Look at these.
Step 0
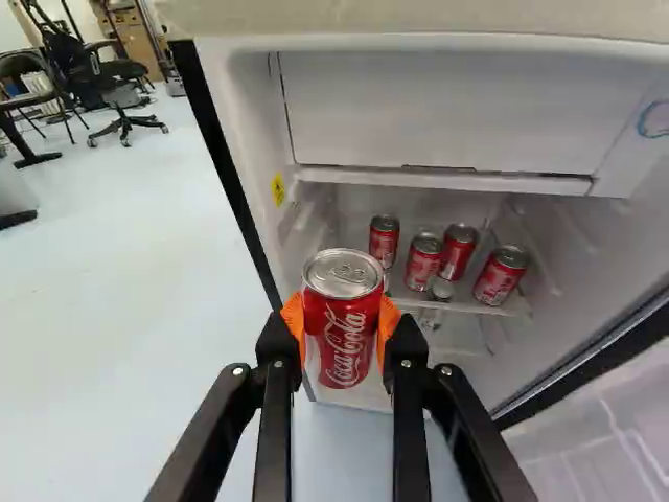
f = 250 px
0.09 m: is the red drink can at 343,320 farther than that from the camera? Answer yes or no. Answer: yes
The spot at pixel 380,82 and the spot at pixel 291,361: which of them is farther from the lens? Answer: the spot at pixel 380,82
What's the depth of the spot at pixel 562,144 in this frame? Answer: 0.243 m
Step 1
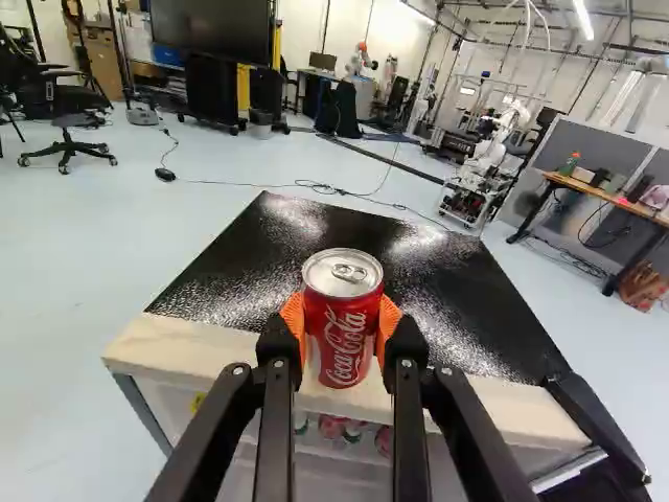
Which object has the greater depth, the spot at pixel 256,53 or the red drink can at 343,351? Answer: the spot at pixel 256,53
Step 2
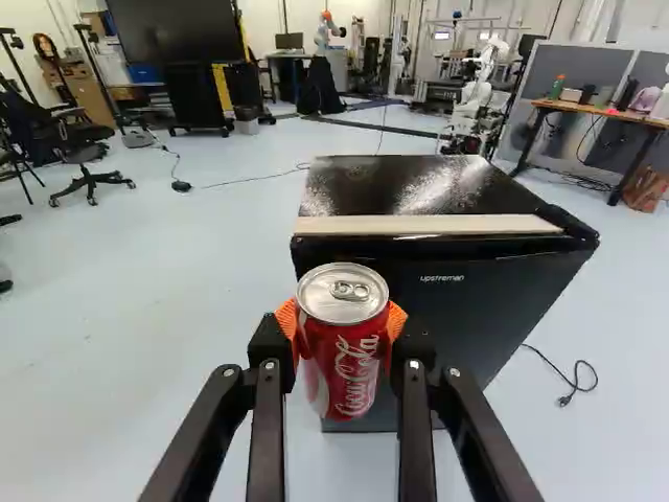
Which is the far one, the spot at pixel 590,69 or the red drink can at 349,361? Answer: the spot at pixel 590,69
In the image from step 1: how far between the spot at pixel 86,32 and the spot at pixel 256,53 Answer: 2.900 m
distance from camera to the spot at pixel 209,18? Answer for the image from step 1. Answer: 2.745 m
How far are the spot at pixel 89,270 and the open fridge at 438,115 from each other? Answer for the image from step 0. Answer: 1.478 m
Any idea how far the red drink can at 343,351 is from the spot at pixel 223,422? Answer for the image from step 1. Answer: 0.098 m
